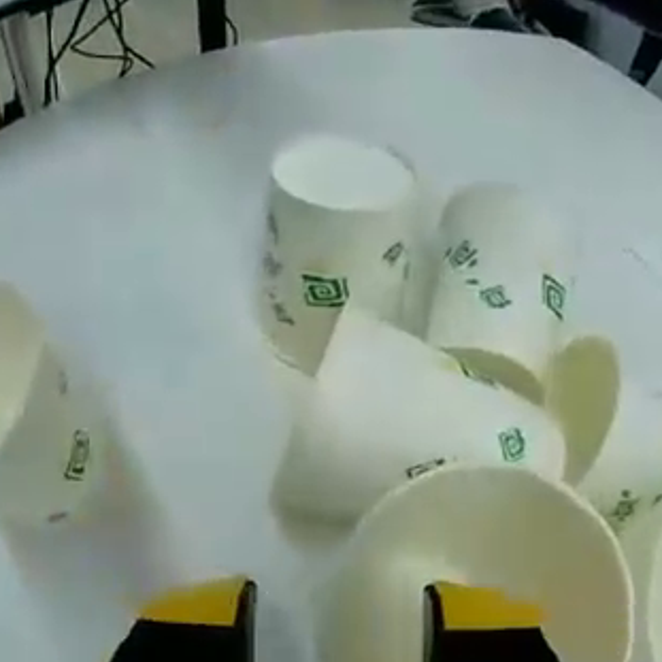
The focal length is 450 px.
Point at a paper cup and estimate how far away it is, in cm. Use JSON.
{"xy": [341, 194], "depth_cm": 13.8}
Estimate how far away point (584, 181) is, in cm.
32.0
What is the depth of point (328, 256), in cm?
14.9
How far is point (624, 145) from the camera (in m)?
0.390
